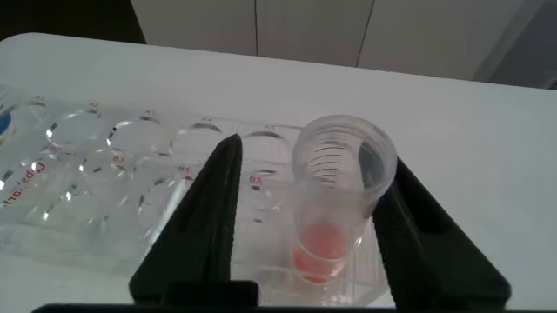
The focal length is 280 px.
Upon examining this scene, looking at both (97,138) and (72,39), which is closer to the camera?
(97,138)

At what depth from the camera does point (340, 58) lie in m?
1.09

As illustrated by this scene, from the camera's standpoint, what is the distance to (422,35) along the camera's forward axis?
831 mm

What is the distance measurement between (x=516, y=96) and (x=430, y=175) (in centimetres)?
15.4

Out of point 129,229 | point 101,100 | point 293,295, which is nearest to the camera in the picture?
point 293,295

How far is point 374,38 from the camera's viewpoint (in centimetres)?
96.7

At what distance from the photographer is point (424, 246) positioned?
7.5 centimetres

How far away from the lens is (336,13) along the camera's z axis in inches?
38.00

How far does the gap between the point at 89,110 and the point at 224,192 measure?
24.5 cm

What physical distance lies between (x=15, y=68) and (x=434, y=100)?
45.2 centimetres

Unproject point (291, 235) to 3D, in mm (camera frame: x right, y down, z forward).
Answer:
(12, 53, 186)

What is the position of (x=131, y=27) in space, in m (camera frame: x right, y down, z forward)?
(-1.015, -0.920, 2.002)

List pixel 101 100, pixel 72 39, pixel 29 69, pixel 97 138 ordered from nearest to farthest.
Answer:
pixel 97 138, pixel 101 100, pixel 29 69, pixel 72 39

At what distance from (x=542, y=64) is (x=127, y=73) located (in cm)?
111.7

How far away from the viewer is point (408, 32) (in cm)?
86.1

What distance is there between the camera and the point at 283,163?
225 millimetres

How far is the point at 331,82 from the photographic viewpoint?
11.50 inches

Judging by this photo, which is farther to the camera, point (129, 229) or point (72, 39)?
point (72, 39)

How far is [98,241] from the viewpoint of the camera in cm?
18.6

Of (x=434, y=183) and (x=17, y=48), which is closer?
(x=434, y=183)

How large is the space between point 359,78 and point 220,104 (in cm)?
14.7

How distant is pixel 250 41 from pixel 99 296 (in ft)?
3.37

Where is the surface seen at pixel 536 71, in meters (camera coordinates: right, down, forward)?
(0.807, -0.257, 0.855)
